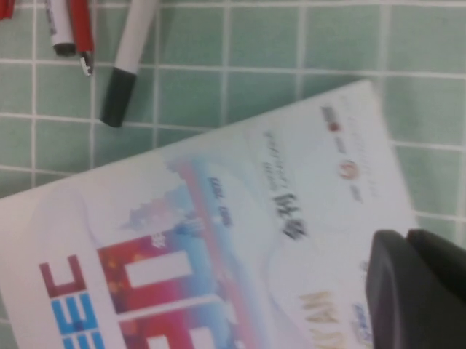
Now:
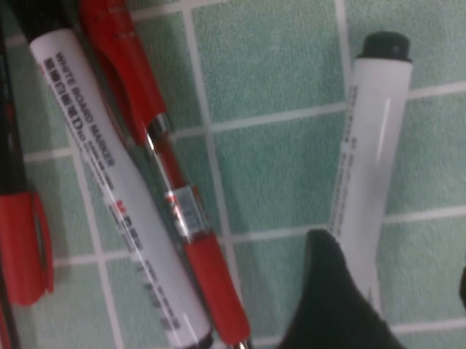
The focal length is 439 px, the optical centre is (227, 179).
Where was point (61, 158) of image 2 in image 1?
out of view
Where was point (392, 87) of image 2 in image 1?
out of view
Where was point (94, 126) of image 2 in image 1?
out of view
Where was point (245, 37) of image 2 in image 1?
out of view
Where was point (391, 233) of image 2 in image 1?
[166, 16]
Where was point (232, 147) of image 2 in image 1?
out of view
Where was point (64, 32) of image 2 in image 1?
out of view
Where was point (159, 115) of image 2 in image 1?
out of view
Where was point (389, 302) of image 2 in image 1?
[159, 56]
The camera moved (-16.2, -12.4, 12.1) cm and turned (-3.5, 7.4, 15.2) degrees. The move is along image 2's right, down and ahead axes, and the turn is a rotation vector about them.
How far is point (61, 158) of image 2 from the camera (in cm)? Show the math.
In image 1: out of view, so can't triangulate
Depth by eye: about 16.2 cm
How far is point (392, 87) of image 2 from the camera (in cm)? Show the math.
In image 1: out of view, so can't triangulate
Depth by eye: about 13.2 cm
